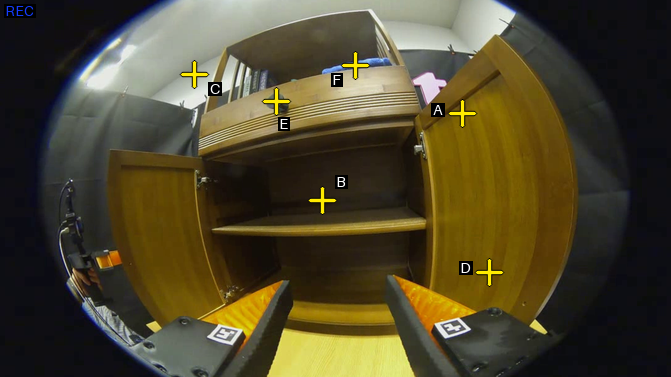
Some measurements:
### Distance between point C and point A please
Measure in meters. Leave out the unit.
2.053

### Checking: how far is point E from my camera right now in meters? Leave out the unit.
0.375

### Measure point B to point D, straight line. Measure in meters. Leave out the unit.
0.637

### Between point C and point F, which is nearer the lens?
point F

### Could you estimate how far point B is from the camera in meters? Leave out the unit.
0.739

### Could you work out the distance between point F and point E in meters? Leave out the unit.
0.230

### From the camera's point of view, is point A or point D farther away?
point A

